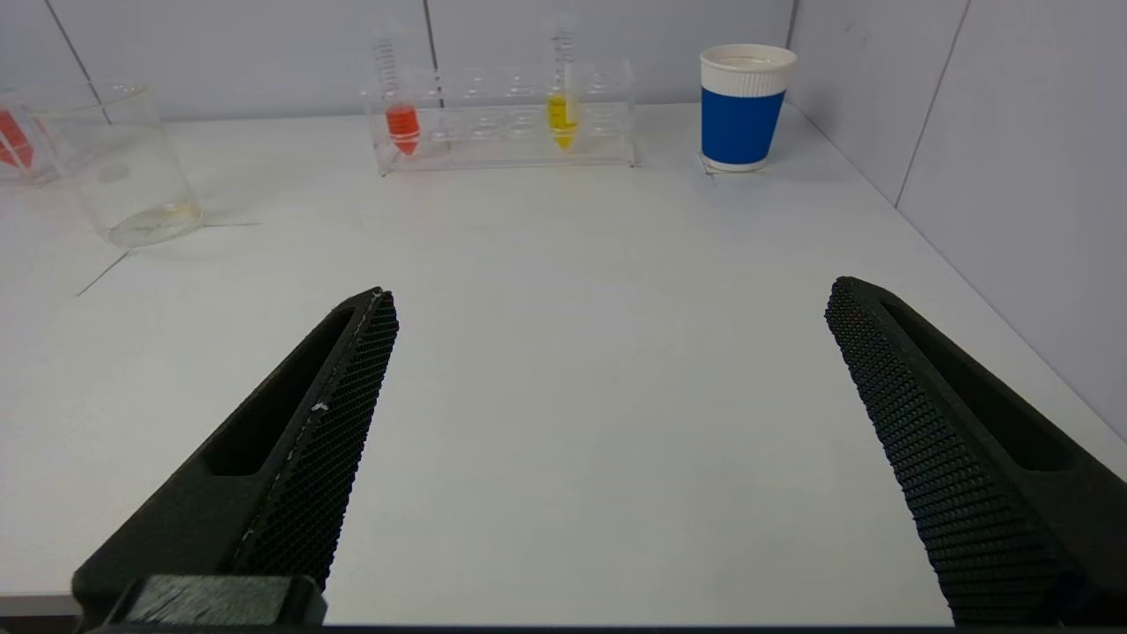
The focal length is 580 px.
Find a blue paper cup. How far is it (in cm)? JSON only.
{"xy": [745, 69], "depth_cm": 44.5}
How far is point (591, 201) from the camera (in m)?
0.474
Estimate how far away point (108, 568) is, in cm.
6.4
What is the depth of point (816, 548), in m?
0.229
